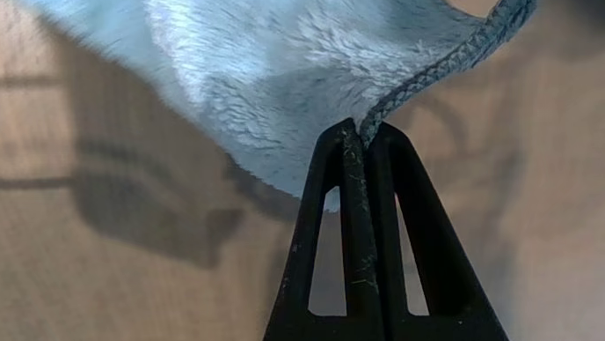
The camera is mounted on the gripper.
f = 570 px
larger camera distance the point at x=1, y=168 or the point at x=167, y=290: The point at x=167, y=290
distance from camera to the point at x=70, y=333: 359 millimetres
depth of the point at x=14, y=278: 338 millimetres
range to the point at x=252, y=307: 381 millimetres
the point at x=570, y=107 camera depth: 341 millimetres
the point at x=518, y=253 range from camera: 377 millimetres
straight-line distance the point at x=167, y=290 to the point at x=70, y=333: 65 millimetres
